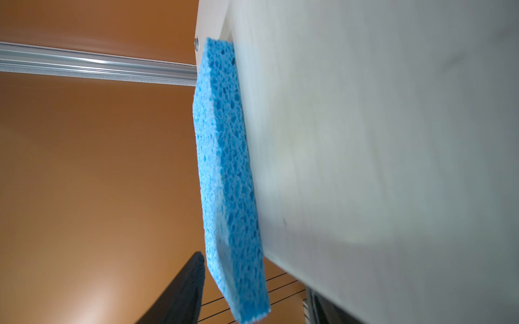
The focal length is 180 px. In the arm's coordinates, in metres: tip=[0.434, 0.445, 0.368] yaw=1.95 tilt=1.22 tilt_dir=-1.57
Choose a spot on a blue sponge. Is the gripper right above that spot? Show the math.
Blue sponge: at (233, 241)
Where the gripper would land: (251, 260)
Gap right in the image ≈ 0.012 m (as if seen from straight overhead; perspective puts the point's pixel left of the landing spot)
Gap up in the image ≈ 0.019 m
Image right, in the arm's axes = (cos(yaw), sin(yaw)) = (cos(1.95), sin(1.95)) = (-0.370, 0.929)
Image up, in the arm's axes = (-sin(yaw), cos(yaw)) = (-0.929, -0.370)
Move = gap right · image right + gap up · image up = 0.012 · (-0.370, 0.929) + 0.019 · (-0.929, -0.370) = (-0.022, 0.004) m
Target = tip + move = (0.434, 0.445) + (-0.022, 0.004) = (0.412, 0.449) m
Distance to move = √((-0.022)² + 0.004²) = 0.022 m
Lined up (within 0.02 m)? 0.022 ≥ 0.02, so no
